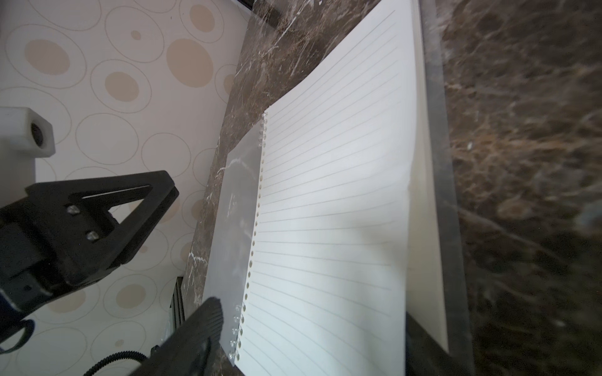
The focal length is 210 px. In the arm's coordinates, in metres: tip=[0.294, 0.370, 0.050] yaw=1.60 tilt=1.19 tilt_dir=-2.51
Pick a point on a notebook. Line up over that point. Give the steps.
Notebook: at (323, 323)
Spot straight below the gripper: (354, 303)
Offset right in the picture ≈ -0.025 m
Offset up in the picture ≈ -0.011 m
Picture right, in the arm's axes = (cos(yaw), sin(yaw)) = (cos(1.60), sin(1.60)) = (-0.029, 1.000)
Picture up, in the arm's axes = (-sin(yaw), cos(yaw)) = (-1.000, -0.029)
Move = offset right × picture right + offset up × picture up = -0.025 × (-0.029, 1.000) + (-0.011) × (-1.000, -0.029) = (0.012, -0.025) m
Goal = tip + move = (0.294, 0.370) + (0.012, -0.025) = (0.306, 0.345) m
Distance to move = √(0.012² + (-0.025)²) = 0.028 m
Lined up before moving (within 0.02 m)? 0.028 ≥ 0.02, so no
